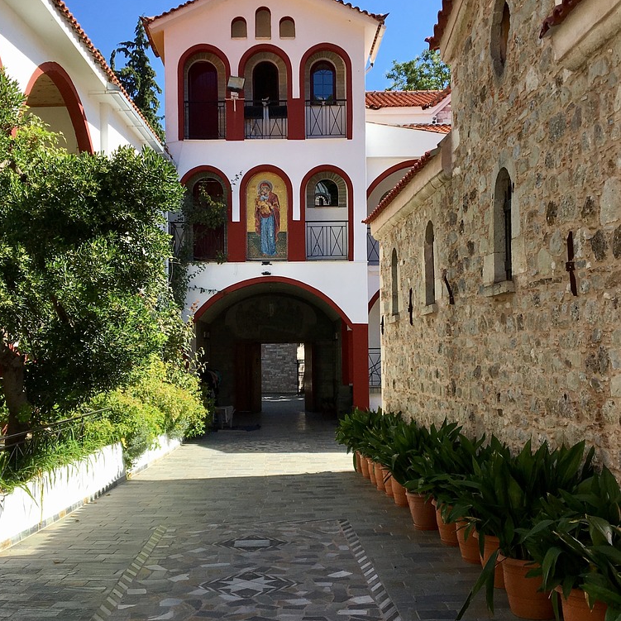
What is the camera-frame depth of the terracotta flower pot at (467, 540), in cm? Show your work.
Edges: (465, 522), (471, 564)
Real size across the line of sight ~ 33.1 cm
Size in pixels = sqrt((471 - 465)**2 + (564 - 522)**2) = 42 px
Focal length ~ 790 px
Depth = focal length * real size / size in pixels = 790 * 33.1 / 42 = 622.6 cm
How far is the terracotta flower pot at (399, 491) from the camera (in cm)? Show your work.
Edges: (393, 477), (399, 506)
Real size across the line of sight ~ 33.4 cm
Size in pixels = sqrt((399 - 393)**2 + (506 - 477)**2) = 30 px
Depth = focal length * real size / size in pixels = 790 * 33.4 / 30 = 879.5 cm
